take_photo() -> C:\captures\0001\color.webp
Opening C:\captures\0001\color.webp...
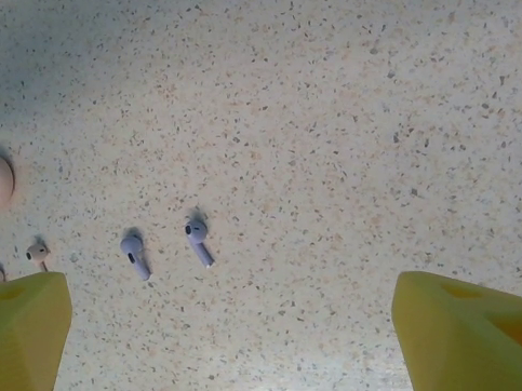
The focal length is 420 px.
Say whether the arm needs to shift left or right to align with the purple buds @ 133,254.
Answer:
left
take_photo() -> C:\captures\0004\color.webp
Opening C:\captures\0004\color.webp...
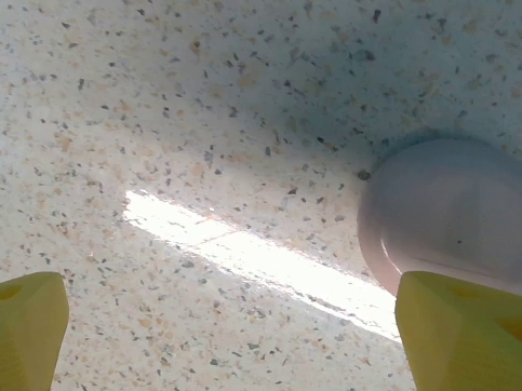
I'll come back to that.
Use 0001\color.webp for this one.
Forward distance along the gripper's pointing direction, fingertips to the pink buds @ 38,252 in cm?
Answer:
19.2 cm
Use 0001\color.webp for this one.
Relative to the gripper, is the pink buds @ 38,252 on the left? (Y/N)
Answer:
Y
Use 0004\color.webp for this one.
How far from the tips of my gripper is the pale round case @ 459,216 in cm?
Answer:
7.6 cm
